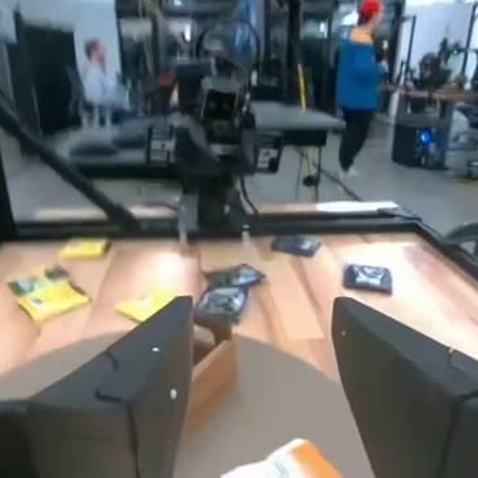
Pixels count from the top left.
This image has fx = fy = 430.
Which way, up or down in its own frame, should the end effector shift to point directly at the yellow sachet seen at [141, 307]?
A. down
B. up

A. down

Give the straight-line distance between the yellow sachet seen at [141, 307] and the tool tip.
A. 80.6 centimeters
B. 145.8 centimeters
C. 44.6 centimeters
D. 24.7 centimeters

C. 44.6 centimeters

